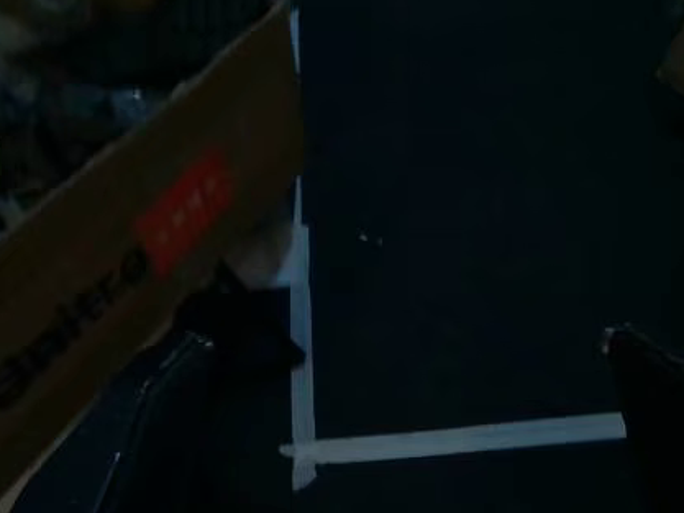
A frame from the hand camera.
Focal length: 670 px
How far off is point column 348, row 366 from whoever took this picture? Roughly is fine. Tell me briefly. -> Around 971 millimeters.
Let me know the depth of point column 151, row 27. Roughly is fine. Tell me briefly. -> Looks like 565 millimeters.
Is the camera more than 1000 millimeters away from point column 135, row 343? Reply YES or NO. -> NO
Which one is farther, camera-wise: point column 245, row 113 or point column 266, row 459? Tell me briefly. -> Farther: point column 266, row 459
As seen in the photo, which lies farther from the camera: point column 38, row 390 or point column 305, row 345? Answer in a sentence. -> I'd go with point column 305, row 345.
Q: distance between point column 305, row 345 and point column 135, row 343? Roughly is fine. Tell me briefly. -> ~483 millimeters
